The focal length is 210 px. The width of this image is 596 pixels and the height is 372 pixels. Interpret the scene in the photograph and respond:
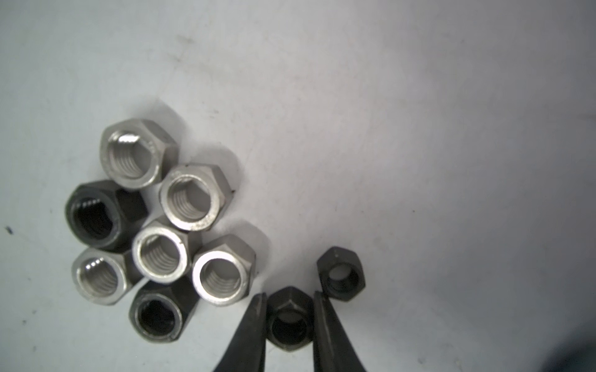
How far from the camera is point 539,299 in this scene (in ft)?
0.298

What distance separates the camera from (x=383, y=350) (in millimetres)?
97

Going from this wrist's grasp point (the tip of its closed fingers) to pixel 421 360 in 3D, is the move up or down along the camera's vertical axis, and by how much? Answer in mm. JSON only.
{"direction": "down", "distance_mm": 26}

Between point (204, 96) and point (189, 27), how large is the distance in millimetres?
24

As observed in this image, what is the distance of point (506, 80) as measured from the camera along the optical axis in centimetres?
7.8

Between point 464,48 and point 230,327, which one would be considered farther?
point 230,327

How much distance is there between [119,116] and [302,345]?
115 mm

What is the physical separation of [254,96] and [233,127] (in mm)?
14

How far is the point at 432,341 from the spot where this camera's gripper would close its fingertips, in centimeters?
6.6

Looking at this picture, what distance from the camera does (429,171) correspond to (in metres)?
0.084

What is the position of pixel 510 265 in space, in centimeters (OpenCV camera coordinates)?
(9.3, 3.2, 8.9)

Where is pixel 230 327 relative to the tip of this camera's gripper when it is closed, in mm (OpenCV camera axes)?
(-30, 12, 4)

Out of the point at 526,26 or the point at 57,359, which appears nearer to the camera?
the point at 526,26

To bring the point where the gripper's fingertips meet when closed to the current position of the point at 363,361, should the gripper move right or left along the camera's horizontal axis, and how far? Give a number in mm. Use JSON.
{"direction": "right", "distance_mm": 33}

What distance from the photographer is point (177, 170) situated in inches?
3.05

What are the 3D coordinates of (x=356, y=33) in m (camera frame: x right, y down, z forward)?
(0.024, -0.053, 0.077)

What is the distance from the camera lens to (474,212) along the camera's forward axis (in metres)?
0.086

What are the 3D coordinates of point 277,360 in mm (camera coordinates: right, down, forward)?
(-8, 79, 100)

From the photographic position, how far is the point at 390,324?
0.312ft

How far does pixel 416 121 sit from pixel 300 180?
50mm

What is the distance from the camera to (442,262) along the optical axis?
9.0 cm

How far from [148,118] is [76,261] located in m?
0.063

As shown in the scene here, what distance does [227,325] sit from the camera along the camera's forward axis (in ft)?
0.324

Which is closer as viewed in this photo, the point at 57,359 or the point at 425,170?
the point at 425,170

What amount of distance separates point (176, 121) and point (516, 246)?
5.89 inches
